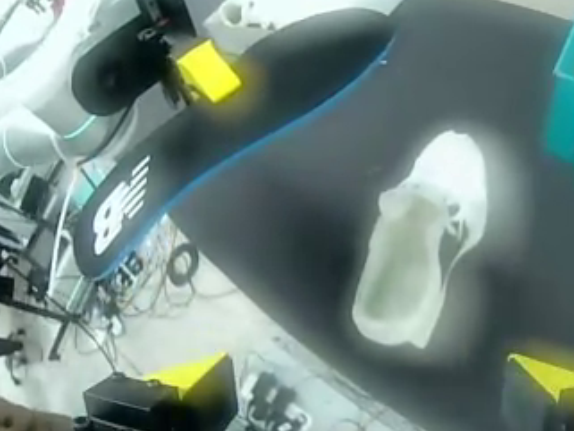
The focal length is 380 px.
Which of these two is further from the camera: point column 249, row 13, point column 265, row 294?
Point column 249, row 13.
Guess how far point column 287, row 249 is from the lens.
56.5 cm.
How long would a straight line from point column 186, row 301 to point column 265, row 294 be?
119.0 cm.
